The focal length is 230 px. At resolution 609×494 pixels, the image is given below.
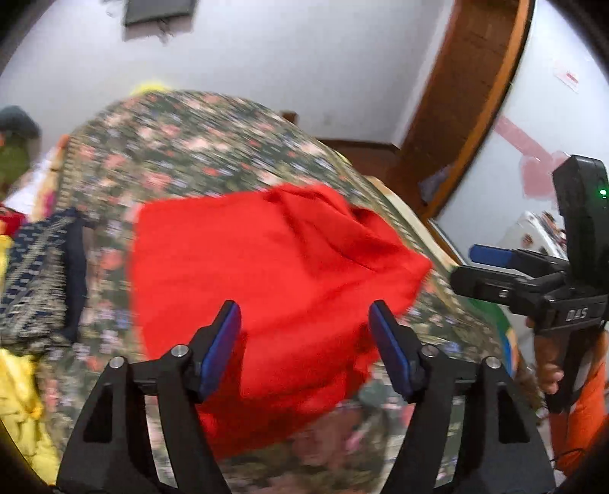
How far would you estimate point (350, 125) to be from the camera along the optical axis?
5.920ft

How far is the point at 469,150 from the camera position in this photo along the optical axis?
0.910 m

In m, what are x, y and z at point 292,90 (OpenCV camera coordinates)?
(-0.091, -1.061, 1.361)

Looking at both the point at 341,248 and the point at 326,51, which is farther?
the point at 326,51

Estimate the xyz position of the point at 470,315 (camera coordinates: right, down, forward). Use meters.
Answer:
(0.249, 0.107, 0.279)

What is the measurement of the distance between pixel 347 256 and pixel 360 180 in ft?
1.045

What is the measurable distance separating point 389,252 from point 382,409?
0.141 meters

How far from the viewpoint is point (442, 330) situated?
0.247 metres

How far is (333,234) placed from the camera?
0.211 m

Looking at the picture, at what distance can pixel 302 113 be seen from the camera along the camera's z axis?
60.86 inches

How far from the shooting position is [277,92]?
1.330 meters

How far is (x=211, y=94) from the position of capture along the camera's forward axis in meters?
0.604

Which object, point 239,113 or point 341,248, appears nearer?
point 341,248

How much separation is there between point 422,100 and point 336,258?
2.216 metres

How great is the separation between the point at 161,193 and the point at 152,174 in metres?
0.055

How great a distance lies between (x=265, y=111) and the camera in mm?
688

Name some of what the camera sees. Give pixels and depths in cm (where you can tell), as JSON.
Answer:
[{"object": "floral bedspread", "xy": [183, 152], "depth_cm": 37.2}, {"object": "red garment", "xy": [267, 266]}, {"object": "dark blue patterned cloth", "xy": [42, 274]}]

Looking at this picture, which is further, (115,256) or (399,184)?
(399,184)
